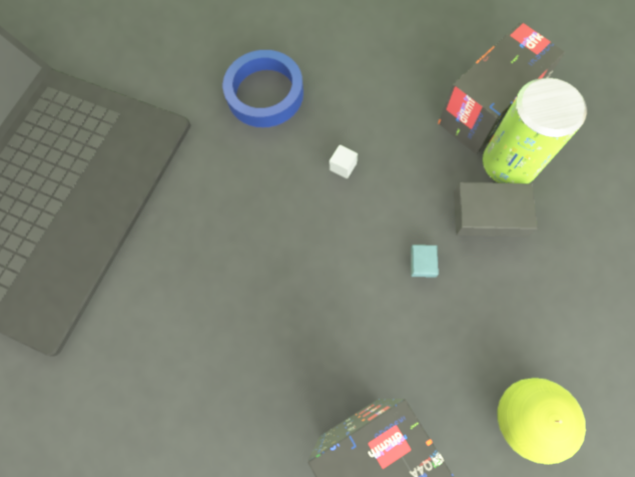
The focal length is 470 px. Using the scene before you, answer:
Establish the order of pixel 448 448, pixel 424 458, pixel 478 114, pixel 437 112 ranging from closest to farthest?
pixel 424 458 → pixel 448 448 → pixel 478 114 → pixel 437 112

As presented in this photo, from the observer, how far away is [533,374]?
49.4cm

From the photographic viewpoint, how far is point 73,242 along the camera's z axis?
1.799 ft

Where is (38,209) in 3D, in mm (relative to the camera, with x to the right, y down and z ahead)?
(-332, -34, 563)

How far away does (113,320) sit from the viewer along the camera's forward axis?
1.736 ft

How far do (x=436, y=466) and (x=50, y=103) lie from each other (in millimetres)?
614

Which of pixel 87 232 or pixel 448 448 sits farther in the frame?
pixel 87 232

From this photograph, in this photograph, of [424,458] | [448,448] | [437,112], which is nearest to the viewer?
[424,458]

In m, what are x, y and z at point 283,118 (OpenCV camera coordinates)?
(-0.042, -0.151, 0.596)

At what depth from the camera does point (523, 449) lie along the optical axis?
0.427 meters

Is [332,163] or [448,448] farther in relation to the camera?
[332,163]

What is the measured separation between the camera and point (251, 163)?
1.921ft

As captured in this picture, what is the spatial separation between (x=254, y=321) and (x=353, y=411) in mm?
141

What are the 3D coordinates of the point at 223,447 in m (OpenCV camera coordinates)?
(-0.095, 0.213, 0.482)

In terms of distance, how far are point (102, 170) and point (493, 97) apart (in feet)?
1.514

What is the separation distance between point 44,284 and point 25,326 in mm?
49

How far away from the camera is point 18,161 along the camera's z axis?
1.917ft

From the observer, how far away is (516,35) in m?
0.535

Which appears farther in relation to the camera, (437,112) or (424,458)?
(437,112)

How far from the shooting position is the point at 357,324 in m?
0.517

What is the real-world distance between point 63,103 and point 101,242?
204 millimetres

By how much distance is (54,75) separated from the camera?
2.052 feet

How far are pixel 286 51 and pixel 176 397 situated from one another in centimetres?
45.5
